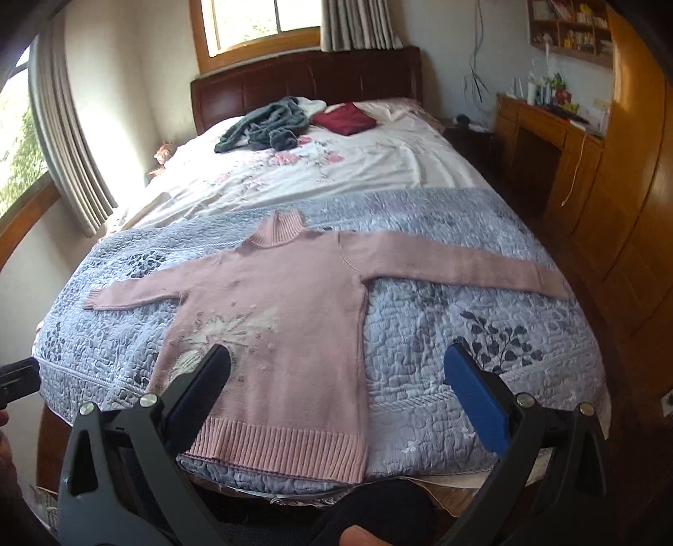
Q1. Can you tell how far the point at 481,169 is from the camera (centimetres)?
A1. 176.9 centimetres

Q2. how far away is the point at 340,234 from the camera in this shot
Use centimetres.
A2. 65.5 centimetres

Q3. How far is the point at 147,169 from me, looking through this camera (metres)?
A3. 1.708 metres

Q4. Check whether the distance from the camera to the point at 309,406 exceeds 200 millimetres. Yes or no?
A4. yes

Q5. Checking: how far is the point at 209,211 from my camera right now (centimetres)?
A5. 86.3 centimetres

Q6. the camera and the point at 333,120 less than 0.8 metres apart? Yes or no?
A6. no

